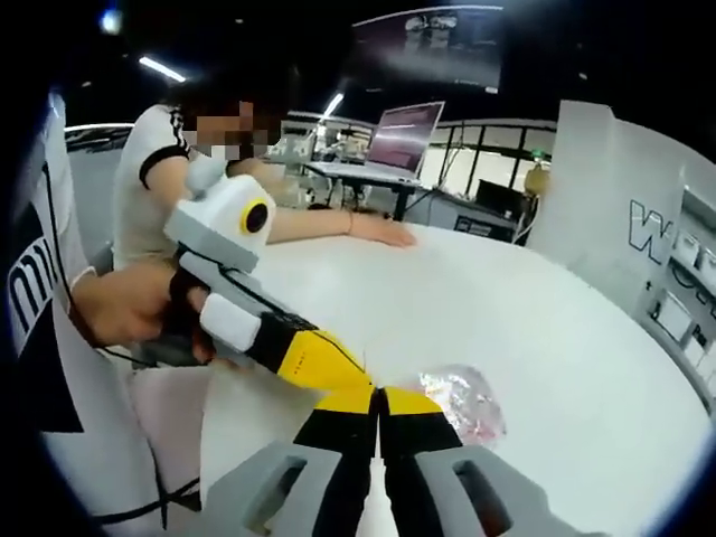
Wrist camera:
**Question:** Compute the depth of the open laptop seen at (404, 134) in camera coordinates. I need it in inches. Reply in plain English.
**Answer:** In camera coordinates, the open laptop seen at (404, 134) has a depth of 24.5 inches.

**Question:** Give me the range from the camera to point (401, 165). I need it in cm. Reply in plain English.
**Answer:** The estimated depth of point (401, 165) from the camera is 62.0 centimeters.

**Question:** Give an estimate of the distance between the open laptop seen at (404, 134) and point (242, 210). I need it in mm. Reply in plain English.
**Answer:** Measured point to point, the open laptop seen at (404, 134) and point (242, 210) are 664 millimeters apart.

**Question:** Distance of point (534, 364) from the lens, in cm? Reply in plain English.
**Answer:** Relative to the camera, point (534, 364) sits at a depth of 21.6 centimeters.

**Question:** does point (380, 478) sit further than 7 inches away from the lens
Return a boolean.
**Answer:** false

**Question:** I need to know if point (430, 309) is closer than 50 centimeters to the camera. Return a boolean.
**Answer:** true

